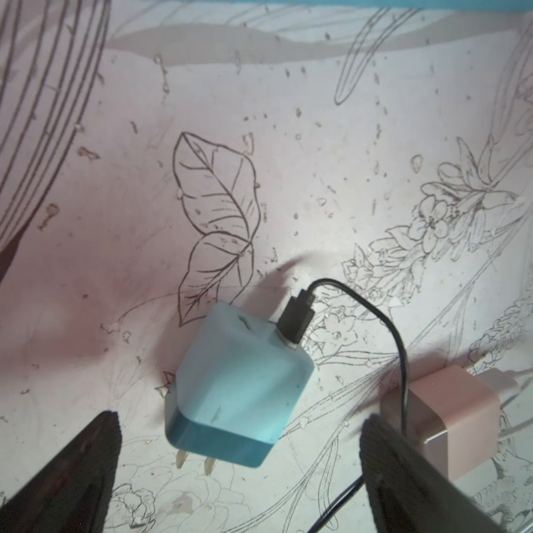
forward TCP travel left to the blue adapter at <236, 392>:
0.9 centimetres
